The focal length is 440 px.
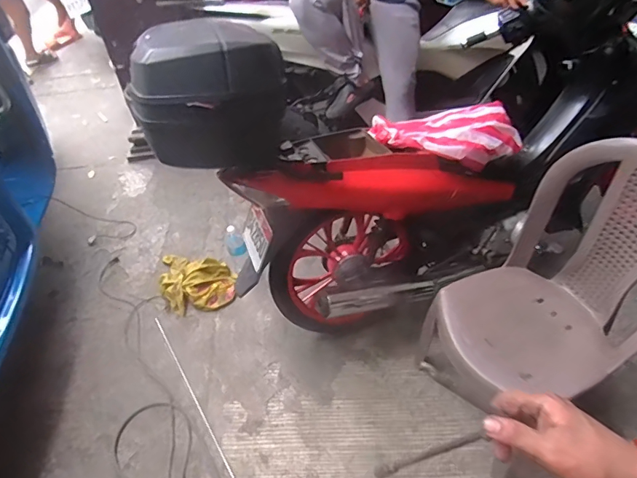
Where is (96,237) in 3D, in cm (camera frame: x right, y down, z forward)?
(-108.9, -0.9, 211.7)

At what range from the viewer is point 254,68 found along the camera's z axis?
90.1cm

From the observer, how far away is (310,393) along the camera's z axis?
1.541 meters

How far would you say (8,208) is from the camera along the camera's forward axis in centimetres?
148.9

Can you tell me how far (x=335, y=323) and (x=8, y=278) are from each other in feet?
3.676

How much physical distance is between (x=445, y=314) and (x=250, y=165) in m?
0.643

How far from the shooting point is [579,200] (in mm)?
1666

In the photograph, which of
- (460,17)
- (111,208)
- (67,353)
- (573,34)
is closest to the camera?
(573,34)

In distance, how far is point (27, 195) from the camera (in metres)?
1.850

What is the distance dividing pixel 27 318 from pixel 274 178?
1.339 m

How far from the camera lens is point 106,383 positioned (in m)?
1.619

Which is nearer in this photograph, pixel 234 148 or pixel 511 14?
pixel 234 148

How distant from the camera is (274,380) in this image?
158.3 centimetres

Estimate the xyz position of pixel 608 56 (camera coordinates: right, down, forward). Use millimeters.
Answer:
(891, -560, 1367)

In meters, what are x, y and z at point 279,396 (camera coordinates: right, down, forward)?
(-0.140, 0.552, 1.538)

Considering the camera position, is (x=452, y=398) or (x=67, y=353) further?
(x=67, y=353)

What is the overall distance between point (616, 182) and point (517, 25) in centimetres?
58.1

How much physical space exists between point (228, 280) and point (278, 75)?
110.2cm

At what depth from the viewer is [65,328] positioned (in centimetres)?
177.9

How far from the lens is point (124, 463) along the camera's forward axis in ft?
4.672

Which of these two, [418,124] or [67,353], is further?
[67,353]

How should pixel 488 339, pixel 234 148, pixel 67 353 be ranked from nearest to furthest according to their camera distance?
pixel 234 148 → pixel 488 339 → pixel 67 353

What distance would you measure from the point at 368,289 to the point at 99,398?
1054mm
